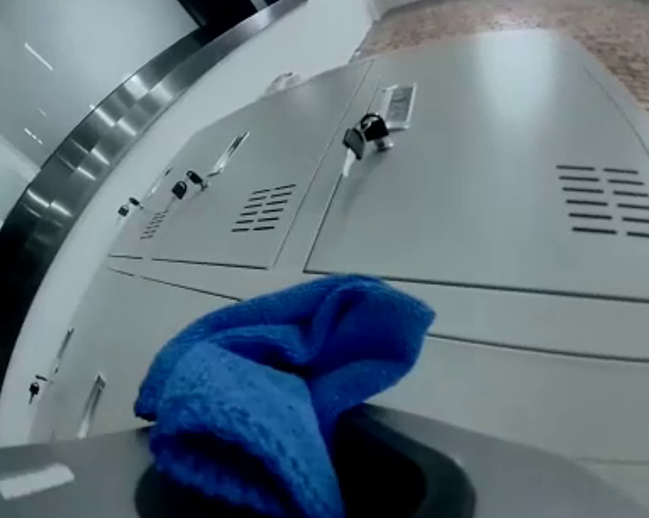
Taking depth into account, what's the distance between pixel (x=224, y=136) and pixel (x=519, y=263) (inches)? 23 in
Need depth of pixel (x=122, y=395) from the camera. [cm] 21 cm
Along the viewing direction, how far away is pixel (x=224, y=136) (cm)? 51 cm
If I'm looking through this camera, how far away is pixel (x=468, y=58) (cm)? 27 cm
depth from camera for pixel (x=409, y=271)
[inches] 6 in
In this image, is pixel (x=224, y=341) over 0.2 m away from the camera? nope
